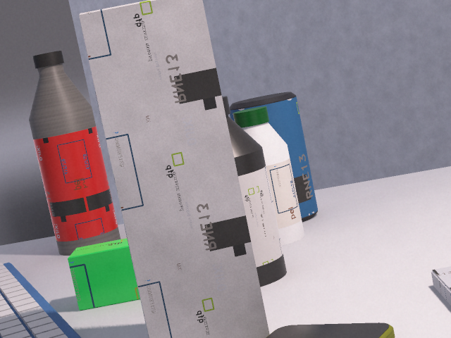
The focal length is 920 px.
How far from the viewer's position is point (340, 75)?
4.644 metres

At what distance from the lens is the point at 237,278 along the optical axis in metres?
0.530

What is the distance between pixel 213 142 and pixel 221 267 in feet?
0.235

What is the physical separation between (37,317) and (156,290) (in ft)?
0.510

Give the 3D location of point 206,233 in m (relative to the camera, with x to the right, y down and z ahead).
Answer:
(-0.011, 0.037, 0.525)

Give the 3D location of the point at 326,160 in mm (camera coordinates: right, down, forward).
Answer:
(529, -42, 4833)

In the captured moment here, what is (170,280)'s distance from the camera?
0.525 metres

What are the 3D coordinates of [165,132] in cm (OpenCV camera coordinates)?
(-3.4, -2.0, 51.6)

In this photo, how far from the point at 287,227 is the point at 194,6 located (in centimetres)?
32.5

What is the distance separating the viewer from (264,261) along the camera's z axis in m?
0.674

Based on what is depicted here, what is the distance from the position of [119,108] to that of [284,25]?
4.385 meters

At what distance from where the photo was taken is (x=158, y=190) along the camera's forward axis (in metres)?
0.519

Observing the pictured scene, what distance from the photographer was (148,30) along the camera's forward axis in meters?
0.510

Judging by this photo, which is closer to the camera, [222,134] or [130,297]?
[222,134]

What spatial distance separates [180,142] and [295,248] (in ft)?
0.919

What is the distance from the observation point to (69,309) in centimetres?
72.2

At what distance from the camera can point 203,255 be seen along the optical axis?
52.6 centimetres

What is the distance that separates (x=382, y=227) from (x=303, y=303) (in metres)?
0.200

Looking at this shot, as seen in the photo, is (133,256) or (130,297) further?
(130,297)

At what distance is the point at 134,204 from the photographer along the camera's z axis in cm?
51.7
